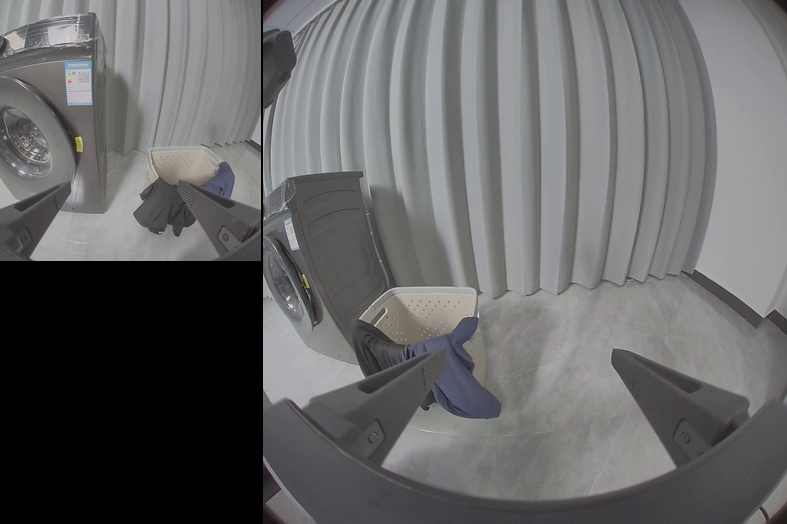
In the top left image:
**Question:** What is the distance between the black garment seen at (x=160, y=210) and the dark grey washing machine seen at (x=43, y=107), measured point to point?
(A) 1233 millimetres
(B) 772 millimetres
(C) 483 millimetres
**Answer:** C

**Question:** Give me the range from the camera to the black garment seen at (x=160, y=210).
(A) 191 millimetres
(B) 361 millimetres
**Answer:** B

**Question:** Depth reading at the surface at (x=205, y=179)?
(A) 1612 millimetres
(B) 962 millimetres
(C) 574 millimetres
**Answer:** C

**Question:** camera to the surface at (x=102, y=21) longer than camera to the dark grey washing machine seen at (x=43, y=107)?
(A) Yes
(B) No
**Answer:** A

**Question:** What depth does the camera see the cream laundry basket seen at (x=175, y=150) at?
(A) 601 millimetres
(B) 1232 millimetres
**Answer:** A

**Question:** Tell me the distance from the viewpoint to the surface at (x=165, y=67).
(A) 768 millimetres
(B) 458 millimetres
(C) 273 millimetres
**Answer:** A

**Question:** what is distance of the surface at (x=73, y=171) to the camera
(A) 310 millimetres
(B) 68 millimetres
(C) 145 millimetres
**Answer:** A

